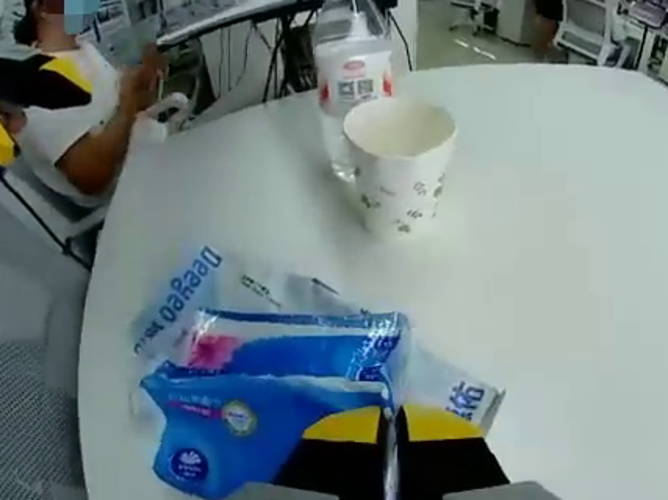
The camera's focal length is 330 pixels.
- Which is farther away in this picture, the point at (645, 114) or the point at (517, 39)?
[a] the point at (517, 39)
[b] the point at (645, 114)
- a
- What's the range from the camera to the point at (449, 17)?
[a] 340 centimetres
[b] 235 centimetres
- a
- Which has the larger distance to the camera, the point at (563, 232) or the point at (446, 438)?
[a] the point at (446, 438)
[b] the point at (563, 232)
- b
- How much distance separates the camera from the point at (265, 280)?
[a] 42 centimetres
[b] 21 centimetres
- b
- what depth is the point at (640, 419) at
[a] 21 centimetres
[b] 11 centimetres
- b
